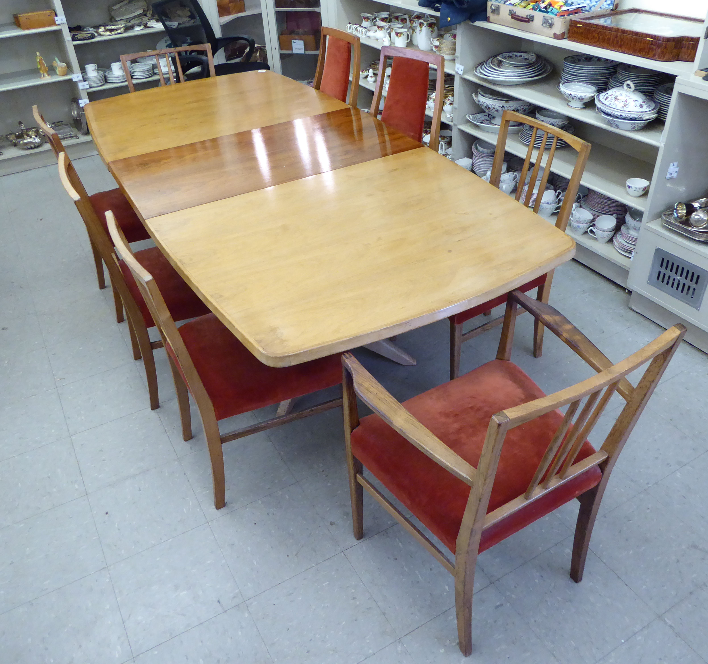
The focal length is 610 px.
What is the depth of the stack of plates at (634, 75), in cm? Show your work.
Edge pixels: (614, 74), (660, 85)
Actual size ≈ 19.0 cm
Size in pixels = √((660 − 614)² + (85 − 74)²) = 47 px
Depth = focal length × actual size ÷ size in pixels = 610 × 19.0 ÷ 47 = 246.6 cm
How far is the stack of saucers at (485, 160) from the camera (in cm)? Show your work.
Edge pixels: (485, 141), (479, 176)
Actual size ≈ 19.4 cm
Size in pixels = √((485 − 479)² + (176 − 141)²) = 36 px
Depth = focal length × actual size ÷ size in pixels = 610 × 19.4 ÷ 36 = 328.7 cm
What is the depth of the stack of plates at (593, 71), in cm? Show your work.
Edge pixels: (563, 59), (615, 72)
Actual size ≈ 22.9 cm
Size in pixels = √((615 − 563)² + (72 − 59)²) = 54 px
Depth = focal length × actual size ÷ size in pixels = 610 × 22.9 ÷ 54 = 258.7 cm
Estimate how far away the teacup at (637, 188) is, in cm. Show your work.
Edge pixels: (625, 186), (648, 186)
Actual size ≈ 9.0 cm
Size in pixels = 648 − 625 = 23 px
Depth = focal length × actual size ÷ size in pixels = 610 × 9.0 ÷ 23 = 238.7 cm
